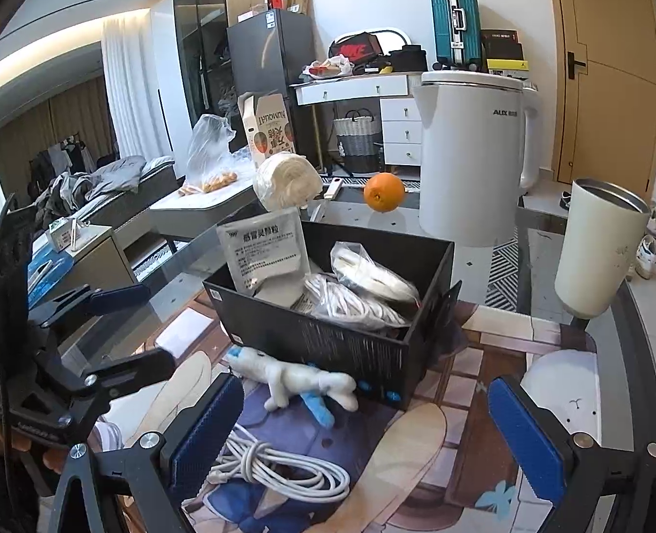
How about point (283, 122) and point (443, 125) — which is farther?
point (283, 122)

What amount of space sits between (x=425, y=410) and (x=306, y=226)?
20.4 cm

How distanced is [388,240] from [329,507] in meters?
0.214

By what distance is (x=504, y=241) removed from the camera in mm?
353

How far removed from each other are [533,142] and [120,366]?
52.1 centimetres

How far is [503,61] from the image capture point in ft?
4.066

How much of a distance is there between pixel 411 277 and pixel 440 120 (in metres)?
0.194

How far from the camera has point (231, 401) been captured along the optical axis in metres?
0.098

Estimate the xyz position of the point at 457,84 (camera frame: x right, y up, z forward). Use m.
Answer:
(0.133, 0.205, 0.263)

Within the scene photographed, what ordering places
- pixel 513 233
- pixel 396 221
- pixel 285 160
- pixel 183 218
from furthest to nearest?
pixel 183 218 → pixel 285 160 → pixel 396 221 → pixel 513 233

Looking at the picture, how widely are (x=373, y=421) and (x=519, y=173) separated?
0.339m

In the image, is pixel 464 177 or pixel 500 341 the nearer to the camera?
pixel 500 341

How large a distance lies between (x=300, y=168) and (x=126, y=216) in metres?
1.545

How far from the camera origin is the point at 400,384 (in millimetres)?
171

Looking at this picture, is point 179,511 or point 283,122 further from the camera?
point 283,122

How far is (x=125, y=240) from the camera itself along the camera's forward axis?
152.5cm

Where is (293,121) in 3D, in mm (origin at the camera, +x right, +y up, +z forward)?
(-293, 1126, 2128)

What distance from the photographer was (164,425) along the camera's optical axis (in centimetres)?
20.2

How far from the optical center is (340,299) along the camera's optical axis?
0.211 metres

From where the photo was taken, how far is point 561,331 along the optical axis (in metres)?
0.211

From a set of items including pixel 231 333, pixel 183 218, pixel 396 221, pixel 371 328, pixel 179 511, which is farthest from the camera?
pixel 183 218

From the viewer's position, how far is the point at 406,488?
5.52 inches

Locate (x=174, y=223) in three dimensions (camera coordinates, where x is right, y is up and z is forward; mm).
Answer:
(-664, 196, 1164)
